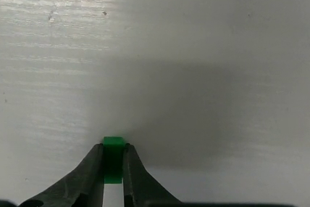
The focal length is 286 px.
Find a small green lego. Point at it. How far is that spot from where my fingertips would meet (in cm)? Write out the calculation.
Where the fingertips would meet: at (113, 152), depth ≈ 14.9 cm
Small green lego: at (113, 158), depth ≈ 14.3 cm
Ahead = object depth - fingertip depth = 14.3 - 14.9 = -0.6 cm
Right of the fingertips ≈ 0.0 cm
Down from the fingertips ≈ 0.2 cm
Total distance = sqrt(ahead^2 + right^2 + down^2) = sqrt((-0.6)^2 + 0.0^2 + 0.2^2) = 0.6 cm
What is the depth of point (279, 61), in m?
0.127
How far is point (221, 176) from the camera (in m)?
0.152
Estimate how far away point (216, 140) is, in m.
0.144
